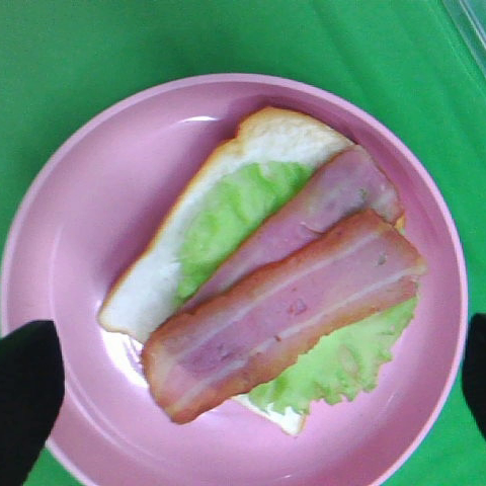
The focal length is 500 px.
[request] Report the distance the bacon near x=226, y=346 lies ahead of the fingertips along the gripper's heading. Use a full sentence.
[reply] Counting only the direction the gripper points, the bacon near x=226, y=346 is ahead of the jaw tips by 3.2 in.
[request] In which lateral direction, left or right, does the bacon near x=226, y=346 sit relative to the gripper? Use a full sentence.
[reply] To center on the bacon near x=226, y=346, the arm must translate left.
